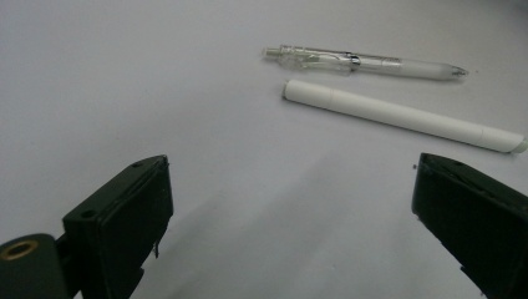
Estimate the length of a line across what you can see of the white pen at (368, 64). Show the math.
True size: about 14.8 cm
Opposite edges: (262, 54), (466, 75)
Size in pixels = sqrt((466 - 262)^2 + (75 - 54)^2) = 205 px
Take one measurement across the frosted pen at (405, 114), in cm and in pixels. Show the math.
True size: about 1.2 cm
Opposite edges: (403, 126), (408, 107)
Size in pixels = sqrt((408 - 403)^2 + (126 - 107)^2) = 20 px
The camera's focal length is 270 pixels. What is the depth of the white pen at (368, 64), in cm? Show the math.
Distance from the camera = focal length * true size / size in pixels = 270 * 14.8 / 205 = 19.5 cm
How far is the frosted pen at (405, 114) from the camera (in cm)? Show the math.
Distance from the camera = focal length * true size / size in pixels = 270 * 1.2 / 20 = 16.2 cm
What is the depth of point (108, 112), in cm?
14.8
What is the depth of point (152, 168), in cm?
7.9
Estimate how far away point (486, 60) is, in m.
0.22
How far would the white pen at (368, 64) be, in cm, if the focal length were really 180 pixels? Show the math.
Distance from the camera = focal length * true size / size in pixels = 180 * 14.8 / 205 = 13.0 cm
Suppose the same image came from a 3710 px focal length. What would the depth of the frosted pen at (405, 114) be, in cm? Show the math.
Distance from the camera = focal length * true size / size in pixels = 3710 * 1.2 / 20 = 222.6 cm
